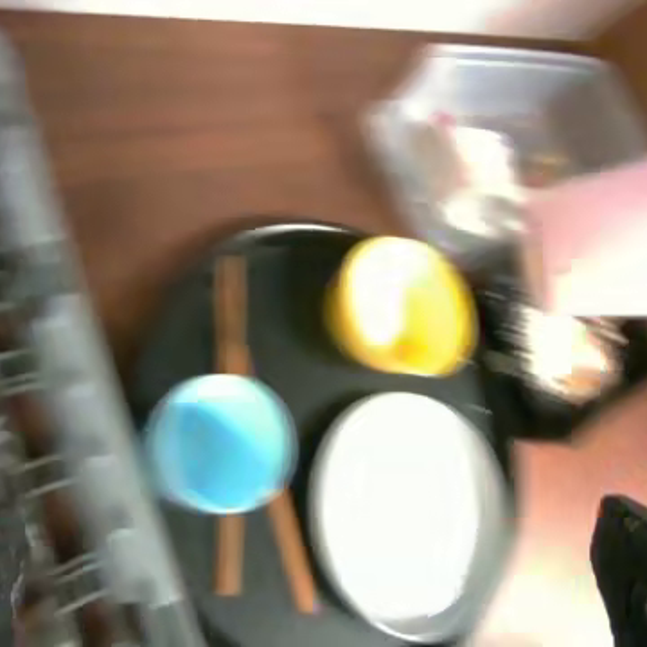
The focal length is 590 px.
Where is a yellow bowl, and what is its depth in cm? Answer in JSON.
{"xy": [403, 315], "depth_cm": 53.5}
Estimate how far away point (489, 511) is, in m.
0.517
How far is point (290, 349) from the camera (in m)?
0.468
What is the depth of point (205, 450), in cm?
33.8
